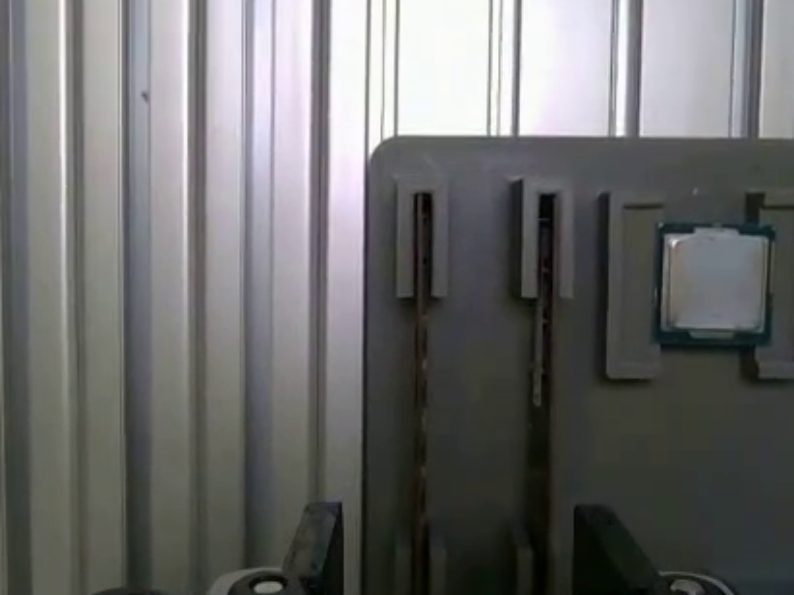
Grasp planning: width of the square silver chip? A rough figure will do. 33 millimeters.
